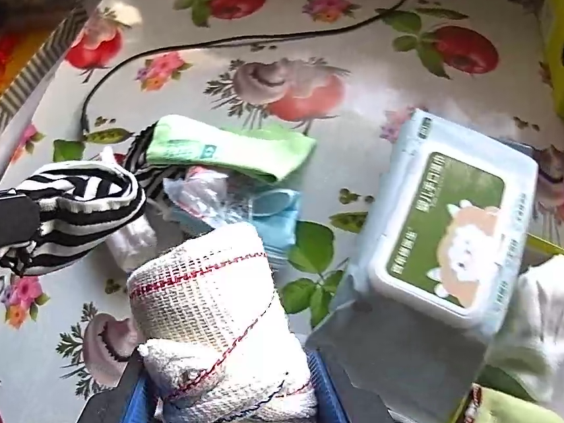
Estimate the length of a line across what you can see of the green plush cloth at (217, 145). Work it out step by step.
True size: about 11.2 cm
Edge pixels: (152, 136), (305, 159)
Apparent size = sqrt((305 - 152)^2 + (159 - 136)^2) = 155 px
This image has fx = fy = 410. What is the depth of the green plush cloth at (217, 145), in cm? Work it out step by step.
Depth = focal length * true size / apparent size = 410 * 11.2 / 155 = 29.6 cm
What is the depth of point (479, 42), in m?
0.294
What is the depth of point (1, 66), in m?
0.480
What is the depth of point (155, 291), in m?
0.103
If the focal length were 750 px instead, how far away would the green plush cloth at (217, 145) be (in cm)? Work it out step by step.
Depth = focal length * true size / apparent size = 750 * 11.2 / 155 = 54.2 cm
